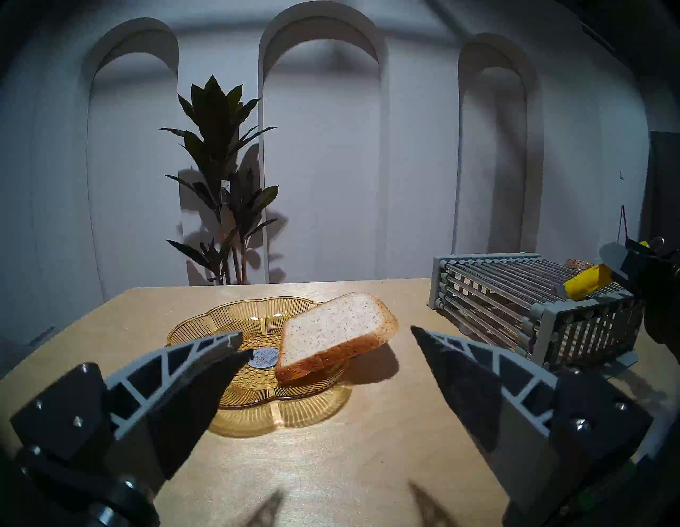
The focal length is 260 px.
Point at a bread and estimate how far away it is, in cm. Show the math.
Position in the image: (343, 328)
Edges: (280, 352), (389, 310)
Apparent size = √((389 - 280)² + (352 - 310)²) = 117 px
Actual size ≈ 12.8 cm
Distance from the camera = focal length × actual size / apparent size = 260 × 12.8 / 117 = 28.4 cm
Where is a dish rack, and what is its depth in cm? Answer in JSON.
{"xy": [480, 293], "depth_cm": 31.2}
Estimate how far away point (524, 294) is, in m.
0.260
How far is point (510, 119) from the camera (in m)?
1.814
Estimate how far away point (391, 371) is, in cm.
27.0
